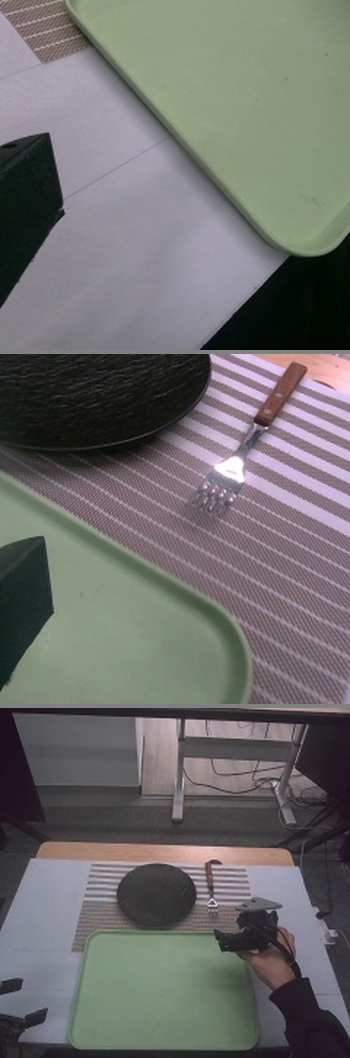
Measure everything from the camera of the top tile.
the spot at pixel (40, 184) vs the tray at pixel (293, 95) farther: The tray at pixel (293, 95).
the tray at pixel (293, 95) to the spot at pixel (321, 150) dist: 5.2 cm.
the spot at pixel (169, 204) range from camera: 19.1 cm.
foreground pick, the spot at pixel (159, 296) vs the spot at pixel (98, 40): The spot at pixel (159, 296).
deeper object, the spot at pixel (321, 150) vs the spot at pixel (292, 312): The spot at pixel (321, 150).
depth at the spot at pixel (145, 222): 18.2 cm.
